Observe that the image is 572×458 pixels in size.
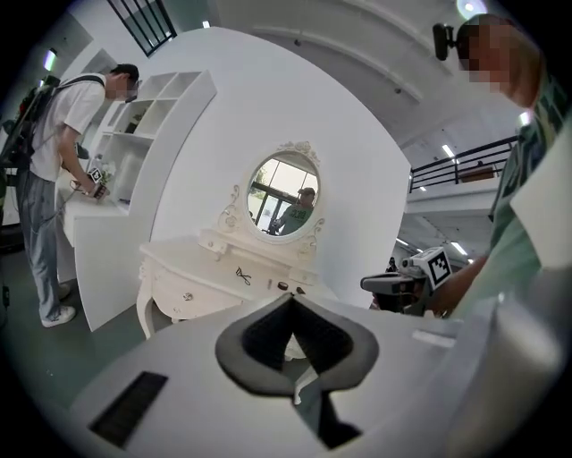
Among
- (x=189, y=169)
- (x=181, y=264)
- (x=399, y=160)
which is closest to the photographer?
(x=181, y=264)

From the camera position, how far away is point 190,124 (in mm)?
748

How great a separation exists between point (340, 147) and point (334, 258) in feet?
2.76

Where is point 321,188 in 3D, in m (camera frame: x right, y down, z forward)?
(0.229, -0.273, 0.887)

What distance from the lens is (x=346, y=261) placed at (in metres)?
0.96

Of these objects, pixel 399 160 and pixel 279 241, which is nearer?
pixel 279 241

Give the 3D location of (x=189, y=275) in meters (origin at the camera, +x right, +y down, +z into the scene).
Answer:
(-0.356, 0.174, 0.416)

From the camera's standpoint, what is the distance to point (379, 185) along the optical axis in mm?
968

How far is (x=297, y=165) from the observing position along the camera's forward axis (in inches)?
35.08

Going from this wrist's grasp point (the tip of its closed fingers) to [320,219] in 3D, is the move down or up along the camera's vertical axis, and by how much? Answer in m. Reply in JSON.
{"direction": "up", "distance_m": 0.112}

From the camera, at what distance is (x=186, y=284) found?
417mm

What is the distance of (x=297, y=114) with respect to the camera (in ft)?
2.79

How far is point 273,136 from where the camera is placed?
2.759 ft

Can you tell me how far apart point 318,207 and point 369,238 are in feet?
1.65

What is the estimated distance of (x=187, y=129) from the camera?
741 millimetres

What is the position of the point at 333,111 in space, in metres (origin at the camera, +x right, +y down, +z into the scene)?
(0.382, -0.971, 0.884)

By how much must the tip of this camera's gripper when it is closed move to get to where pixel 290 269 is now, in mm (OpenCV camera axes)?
(6, 191, 667)

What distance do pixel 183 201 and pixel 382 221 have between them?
152.4 cm

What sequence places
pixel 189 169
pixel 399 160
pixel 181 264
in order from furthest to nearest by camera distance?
pixel 399 160 > pixel 189 169 > pixel 181 264

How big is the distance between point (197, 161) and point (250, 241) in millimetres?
689

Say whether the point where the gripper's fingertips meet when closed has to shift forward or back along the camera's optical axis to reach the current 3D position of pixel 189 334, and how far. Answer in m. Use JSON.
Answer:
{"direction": "back", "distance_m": 0.061}

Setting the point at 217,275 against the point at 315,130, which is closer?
the point at 217,275

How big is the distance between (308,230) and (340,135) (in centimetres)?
79.0

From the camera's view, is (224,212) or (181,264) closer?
(181,264)

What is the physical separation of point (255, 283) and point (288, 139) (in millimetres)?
929

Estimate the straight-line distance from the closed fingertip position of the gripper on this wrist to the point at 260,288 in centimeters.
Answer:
48.6

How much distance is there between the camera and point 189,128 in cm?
76.1
